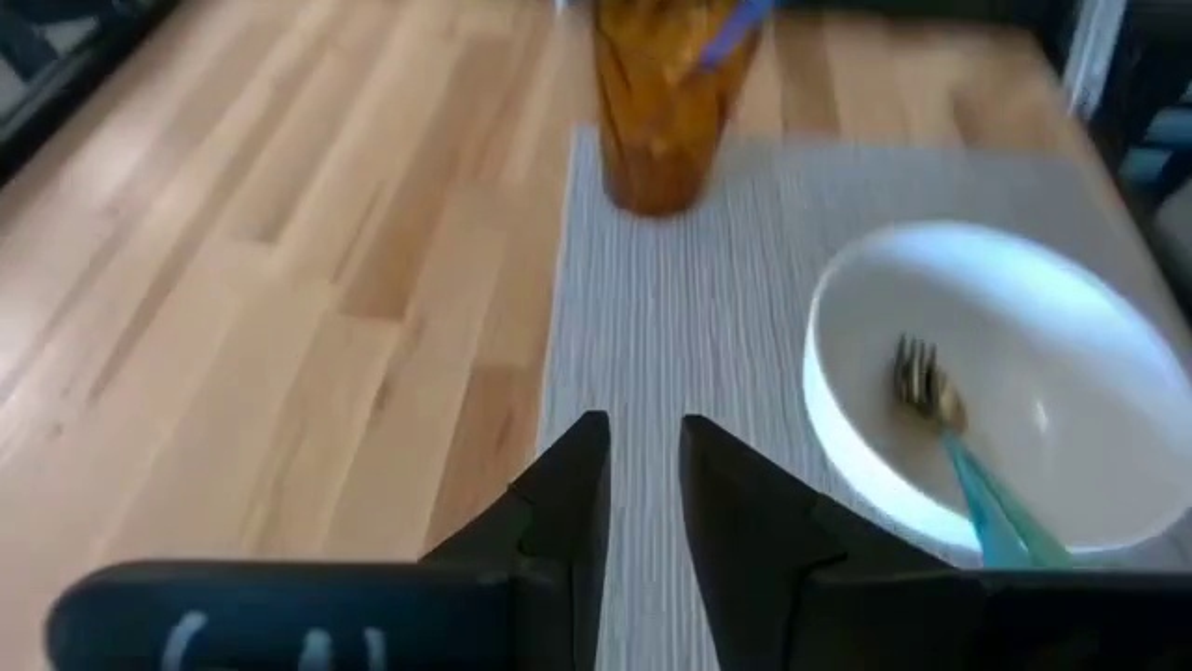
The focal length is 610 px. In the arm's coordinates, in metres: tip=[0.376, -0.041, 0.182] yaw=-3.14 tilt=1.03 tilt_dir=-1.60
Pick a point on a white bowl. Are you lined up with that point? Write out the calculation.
White bowl: at (1066, 371)
Where the gripper would land if it went straight down: (607, 662)
Gap right in the picture ≈ 0.215 m
Gap up in the picture ≈ 0.113 m
Picture right, in the arm's axes = (cos(yaw), sin(yaw)) = (cos(-3.14), sin(-3.14)) = (-1.000, -0.002)
Picture up, in the arm's axes = (-sin(yaw), cos(yaw)) = (0.002, -1.000)
Move = gap right × picture right + gap up × picture up = 0.215 × (-1.000, -0.002) + 0.113 × (0.002, -1.000) = (-0.215, -0.113) m
New position = tip + move = (0.376, -0.041) + (-0.215, -0.113) = (0.161, -0.154) m
Distance to move = √((-0.215)² + (-0.113)²) = 0.243 m
Lined up (within 0.02 m)? 0.243 ≥ 0.02, so no
